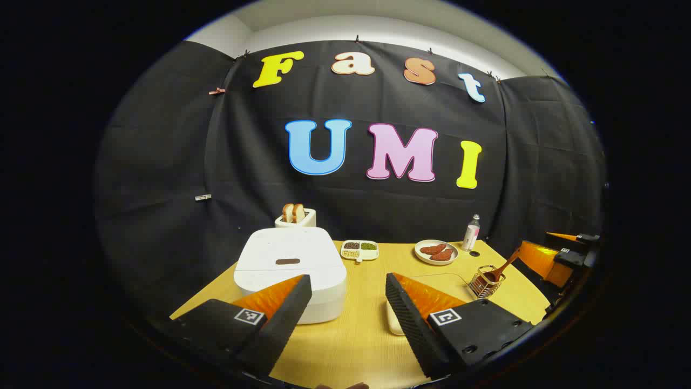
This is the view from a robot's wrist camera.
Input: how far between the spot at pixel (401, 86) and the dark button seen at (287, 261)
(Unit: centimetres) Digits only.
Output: 97.7
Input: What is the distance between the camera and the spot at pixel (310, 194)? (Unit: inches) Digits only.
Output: 33.4
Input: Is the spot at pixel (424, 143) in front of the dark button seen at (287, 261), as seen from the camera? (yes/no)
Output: No.
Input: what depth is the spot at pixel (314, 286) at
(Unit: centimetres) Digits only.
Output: 26.1
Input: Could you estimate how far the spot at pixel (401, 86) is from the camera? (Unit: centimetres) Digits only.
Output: 68.4
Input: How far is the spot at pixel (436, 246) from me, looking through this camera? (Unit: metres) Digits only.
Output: 0.691
